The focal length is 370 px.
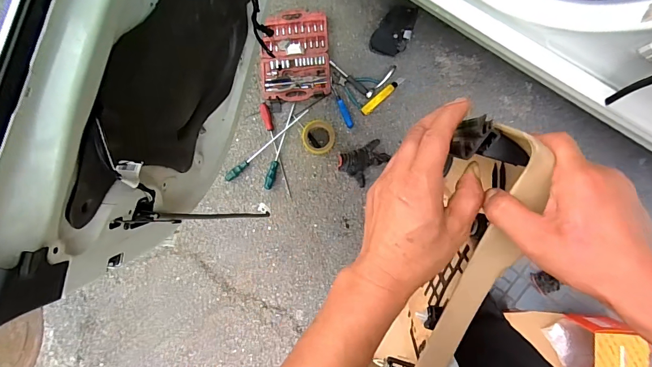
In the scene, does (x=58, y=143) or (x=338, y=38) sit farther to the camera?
(x=338, y=38)

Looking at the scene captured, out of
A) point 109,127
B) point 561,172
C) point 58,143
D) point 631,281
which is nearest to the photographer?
point 631,281

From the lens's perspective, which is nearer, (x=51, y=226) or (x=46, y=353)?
(x=51, y=226)

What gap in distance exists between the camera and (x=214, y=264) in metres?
1.268

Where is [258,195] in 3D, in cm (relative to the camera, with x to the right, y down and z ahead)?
(-23.2, 4.0, 126.7)

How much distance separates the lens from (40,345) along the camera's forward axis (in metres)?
1.247

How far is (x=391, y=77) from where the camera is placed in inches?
48.08

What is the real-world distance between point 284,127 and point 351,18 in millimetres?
431

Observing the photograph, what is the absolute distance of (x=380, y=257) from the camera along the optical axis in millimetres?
292

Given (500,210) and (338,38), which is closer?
(500,210)

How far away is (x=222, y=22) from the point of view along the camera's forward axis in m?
0.654

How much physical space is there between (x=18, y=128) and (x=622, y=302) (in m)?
0.523

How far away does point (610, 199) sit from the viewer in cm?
25.5

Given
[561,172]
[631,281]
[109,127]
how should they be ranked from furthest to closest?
[109,127] → [561,172] → [631,281]

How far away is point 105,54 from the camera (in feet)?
1.471

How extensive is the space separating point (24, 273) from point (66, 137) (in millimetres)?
145

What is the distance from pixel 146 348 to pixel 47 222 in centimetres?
104.8

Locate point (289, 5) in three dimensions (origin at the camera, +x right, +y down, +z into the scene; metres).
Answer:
(-0.124, -0.603, 1.254)

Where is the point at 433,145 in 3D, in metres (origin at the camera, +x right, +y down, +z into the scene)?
(0.082, -0.029, 0.279)

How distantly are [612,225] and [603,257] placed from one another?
0.023 meters

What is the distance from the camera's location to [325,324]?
288 mm

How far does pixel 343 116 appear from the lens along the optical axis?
1.232 metres

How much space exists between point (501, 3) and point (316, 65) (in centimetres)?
56.6
